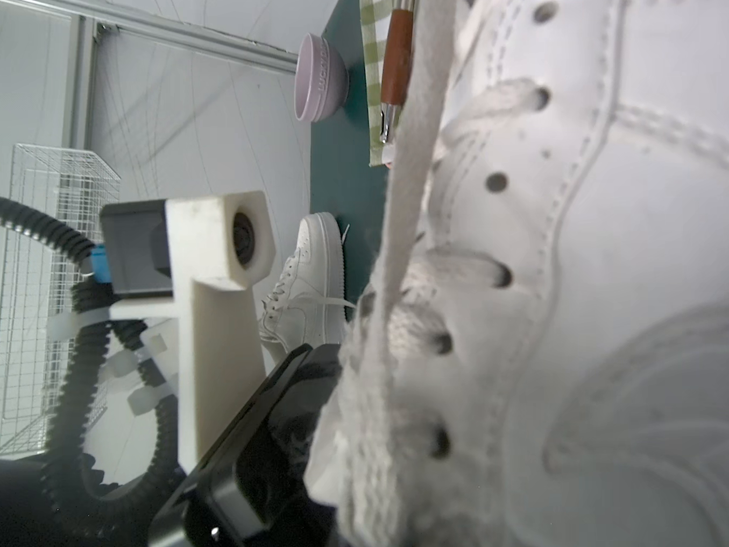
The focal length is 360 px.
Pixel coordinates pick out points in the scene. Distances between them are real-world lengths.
Prompt: How far from the point at (547, 102) is the point at (374, 499)?
Response: roughly 7 centimetres

Prompt: Would you say the point at (162, 2) or the point at (65, 478) is farther from the camera?
Response: the point at (162, 2)

Prompt: What is the distance between the point at (553, 257) and the point at (65, 478), measured point to point?
Response: roughly 16 centimetres

Prompt: At what distance from the camera does the point at (553, 257) appear?
Response: roughly 7 centimetres

